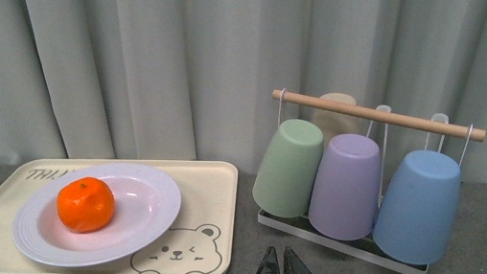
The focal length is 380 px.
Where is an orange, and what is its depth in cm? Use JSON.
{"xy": [85, 202], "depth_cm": 50.1}
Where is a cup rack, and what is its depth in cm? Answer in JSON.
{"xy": [362, 248], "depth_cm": 48.5}
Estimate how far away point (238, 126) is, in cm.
63.5
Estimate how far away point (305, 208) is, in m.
0.48
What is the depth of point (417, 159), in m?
0.39
